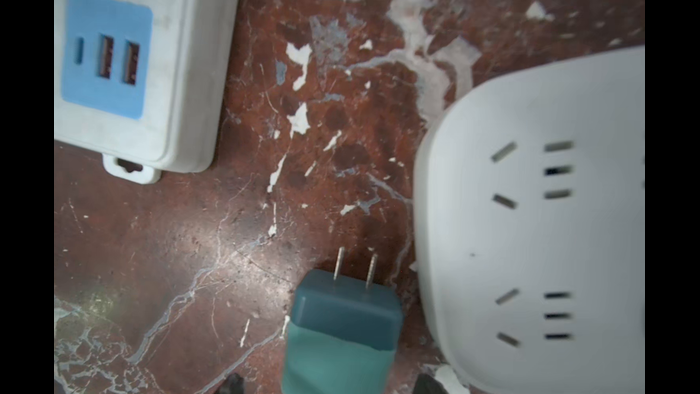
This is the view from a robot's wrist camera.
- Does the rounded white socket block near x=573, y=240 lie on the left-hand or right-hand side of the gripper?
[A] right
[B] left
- A
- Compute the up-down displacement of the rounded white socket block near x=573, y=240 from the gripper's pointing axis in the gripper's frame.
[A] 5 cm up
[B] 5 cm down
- A
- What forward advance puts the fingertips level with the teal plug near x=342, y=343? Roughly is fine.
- 1 cm
